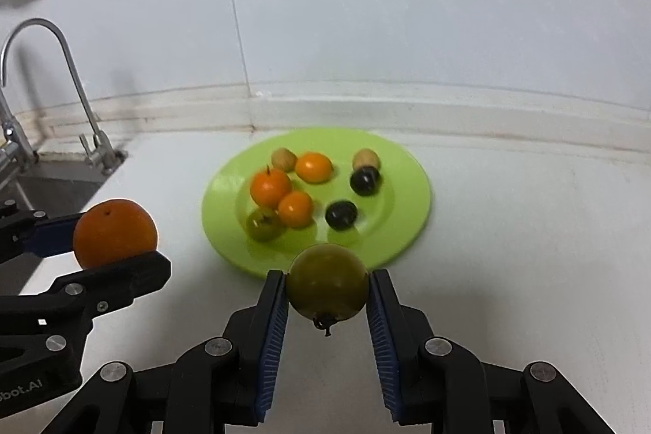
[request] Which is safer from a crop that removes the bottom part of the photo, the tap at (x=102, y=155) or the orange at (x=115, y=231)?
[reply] the tap
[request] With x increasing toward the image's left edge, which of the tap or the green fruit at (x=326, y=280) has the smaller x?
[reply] the green fruit
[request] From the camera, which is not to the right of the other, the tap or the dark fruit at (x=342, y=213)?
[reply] the tap
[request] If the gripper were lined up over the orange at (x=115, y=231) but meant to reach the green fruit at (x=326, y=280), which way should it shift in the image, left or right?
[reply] right
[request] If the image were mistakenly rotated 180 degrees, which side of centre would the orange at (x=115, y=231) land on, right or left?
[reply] right
